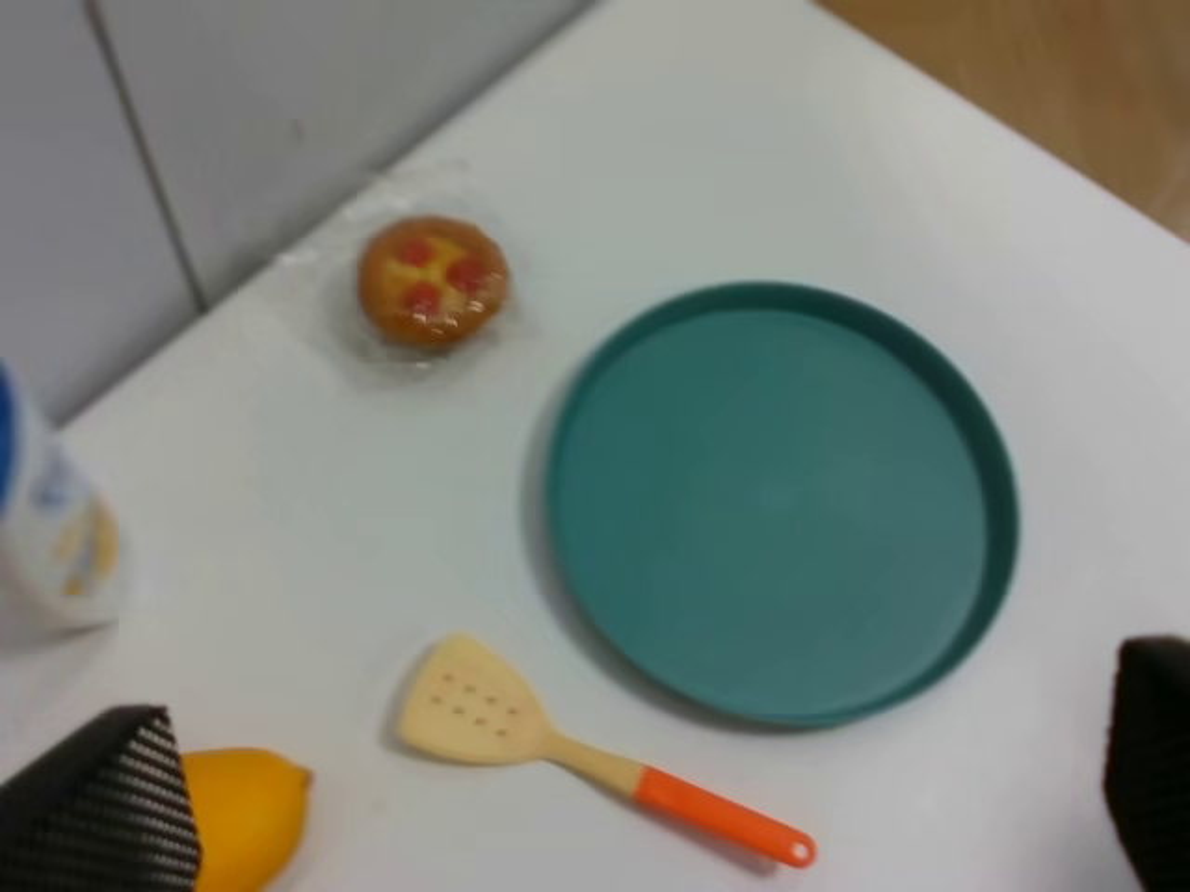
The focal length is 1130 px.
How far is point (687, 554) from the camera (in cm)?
51.3
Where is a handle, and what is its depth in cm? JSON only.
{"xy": [662, 790], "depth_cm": 45.1}
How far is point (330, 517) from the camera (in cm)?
50.3
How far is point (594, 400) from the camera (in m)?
0.544
